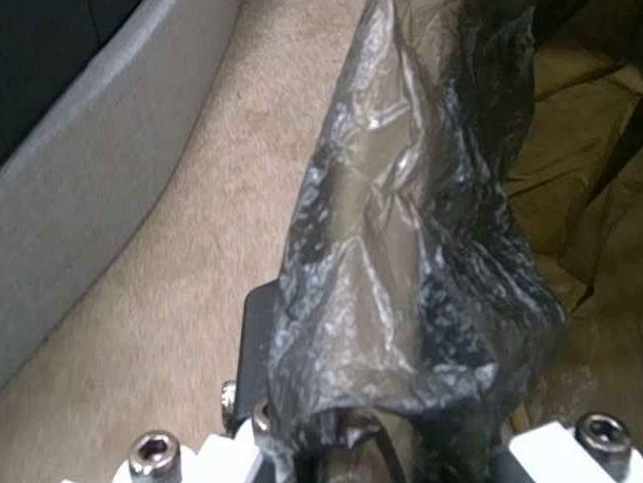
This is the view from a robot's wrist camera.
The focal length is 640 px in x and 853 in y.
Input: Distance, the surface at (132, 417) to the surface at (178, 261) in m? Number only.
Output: 0.190
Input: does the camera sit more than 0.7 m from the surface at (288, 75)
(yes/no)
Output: Yes.
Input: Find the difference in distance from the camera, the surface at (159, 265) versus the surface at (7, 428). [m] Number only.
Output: 0.159
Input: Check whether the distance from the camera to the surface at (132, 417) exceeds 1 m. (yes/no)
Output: No.
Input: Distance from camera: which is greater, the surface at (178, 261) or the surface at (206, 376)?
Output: surface at (178, 261)
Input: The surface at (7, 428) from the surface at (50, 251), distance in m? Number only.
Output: 0.141
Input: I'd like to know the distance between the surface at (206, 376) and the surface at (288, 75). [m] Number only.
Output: 0.495
